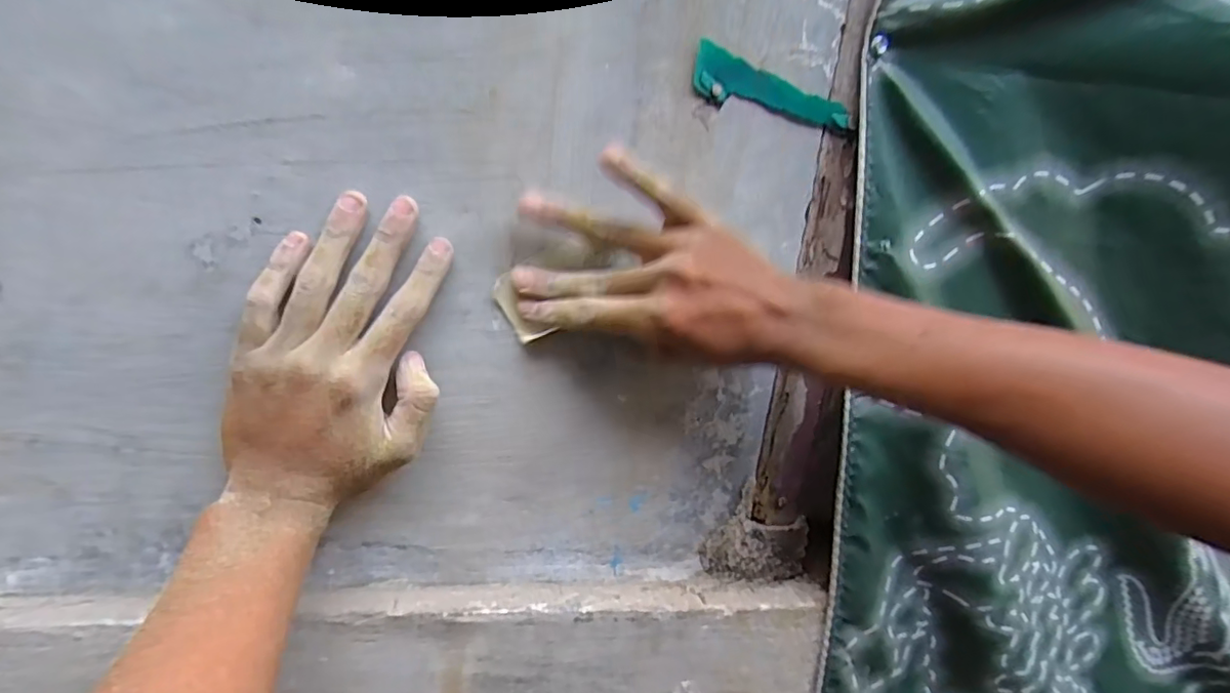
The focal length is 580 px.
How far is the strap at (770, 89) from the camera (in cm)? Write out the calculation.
Endpoints: (696, 54), (851, 130)
True span ~ 10.4 cm
Span in the image = sqrt((851 - 696)**2 + (130 - 54)**2) = 173 px
Depth = focal length * true span / span in the image = 580 * 10.4 / 173 = 34.9 cm
